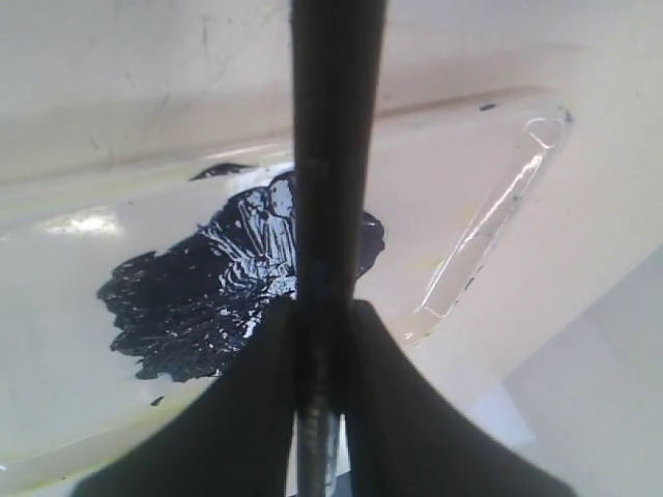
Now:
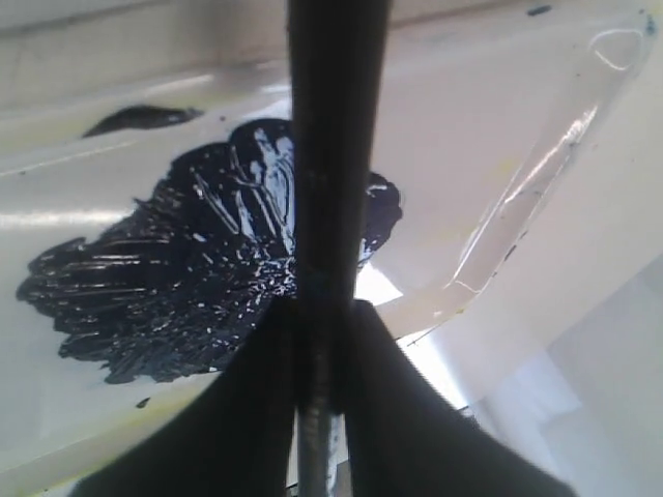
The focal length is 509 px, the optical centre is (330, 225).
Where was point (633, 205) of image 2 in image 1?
[571, 251]
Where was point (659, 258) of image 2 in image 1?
[599, 301]
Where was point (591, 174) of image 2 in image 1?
[532, 223]
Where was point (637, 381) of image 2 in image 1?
[584, 416]
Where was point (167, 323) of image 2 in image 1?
[195, 326]
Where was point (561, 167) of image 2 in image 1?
[508, 215]
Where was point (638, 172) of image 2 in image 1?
[573, 223]
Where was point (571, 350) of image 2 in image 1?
[525, 384]
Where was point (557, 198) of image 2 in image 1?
[506, 241]
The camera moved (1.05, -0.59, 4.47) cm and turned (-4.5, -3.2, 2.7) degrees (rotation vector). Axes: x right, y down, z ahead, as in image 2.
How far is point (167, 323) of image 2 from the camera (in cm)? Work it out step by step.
Same point in image 1: (195, 326)
Lens distortion: small
Without the rotation = (195, 326) rotated by (4.5, 3.2, -2.7) degrees = (230, 289)
Shift in x = 230 − 167 = 63 px
Pixels from centre = 230 − 330 = -100 px
Depth = (focal length × move right − pixels from centre × move ahead) ÷ shift = (509 × 1.05 − (-100) × 4.47) ÷ 63 = (534.45 − (-447)) ÷ 63 = 981.45 ÷ 63 = 15.6 cm
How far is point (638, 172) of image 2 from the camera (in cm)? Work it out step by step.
Same point in image 1: (573, 223)
Lens distortion: small
Without the rotation = (573, 223) rotated by (4.5, 3.2, -2.7) degrees = (609, 170)
Shift in x = 609 − 638 = -29 px
Pixels from centre = 609 − 330 = 279 px
Depth = (focal length × move right − pixels from centre × move ahead) ÷ shift = (509 × 1.05 − 279 × 4.47) ÷ (-29) = (534.45 − 1247.13) ÷ (-29) = -712.68 ÷ (-29) = 24.6 cm
